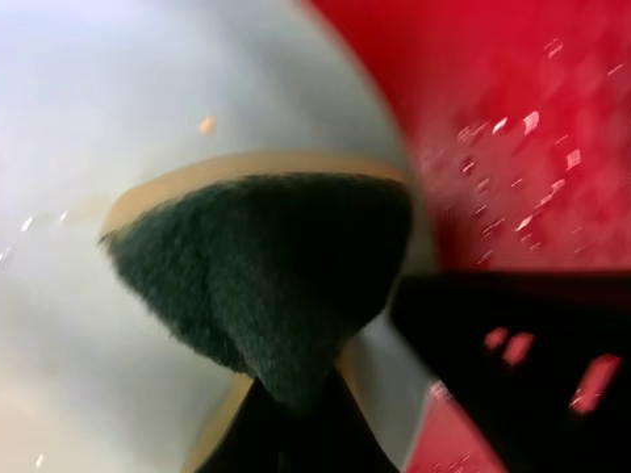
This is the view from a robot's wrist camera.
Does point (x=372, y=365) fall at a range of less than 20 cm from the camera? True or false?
True
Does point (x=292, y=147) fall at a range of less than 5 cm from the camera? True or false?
False
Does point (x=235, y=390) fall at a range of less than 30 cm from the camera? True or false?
True
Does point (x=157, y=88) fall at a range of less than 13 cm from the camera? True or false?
True
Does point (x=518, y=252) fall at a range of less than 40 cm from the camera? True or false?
True
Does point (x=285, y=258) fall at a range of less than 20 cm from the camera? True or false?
True
